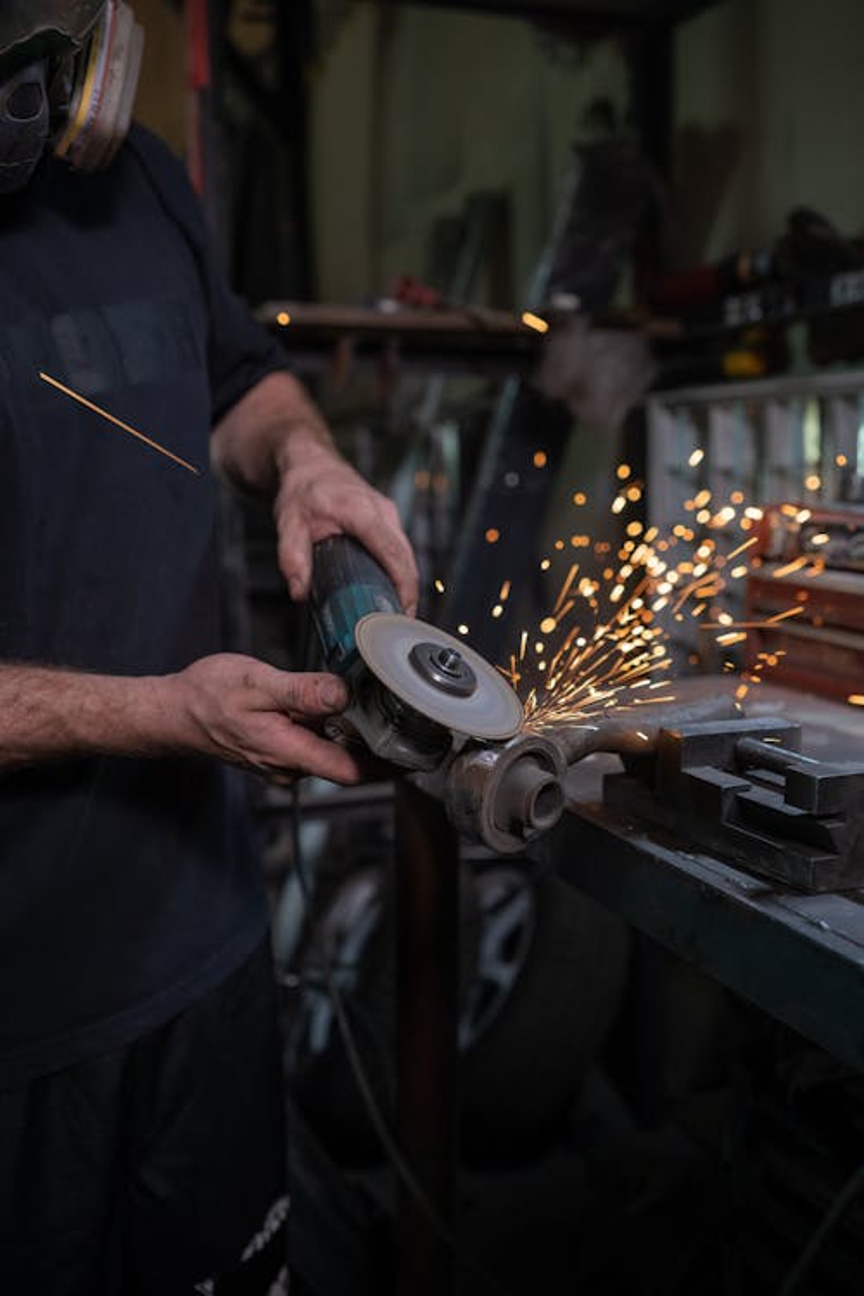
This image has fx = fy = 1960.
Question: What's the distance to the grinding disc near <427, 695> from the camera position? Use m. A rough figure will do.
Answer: about 1.22 m

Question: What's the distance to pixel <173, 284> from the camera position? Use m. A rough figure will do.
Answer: about 1.56 m

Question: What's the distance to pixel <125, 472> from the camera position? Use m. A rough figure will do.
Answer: about 1.45 m

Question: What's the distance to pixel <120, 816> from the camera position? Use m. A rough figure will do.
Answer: about 1.46 m

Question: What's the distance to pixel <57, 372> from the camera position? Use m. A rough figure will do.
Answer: about 1.42 m

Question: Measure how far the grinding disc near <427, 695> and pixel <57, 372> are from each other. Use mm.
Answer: about 408 mm

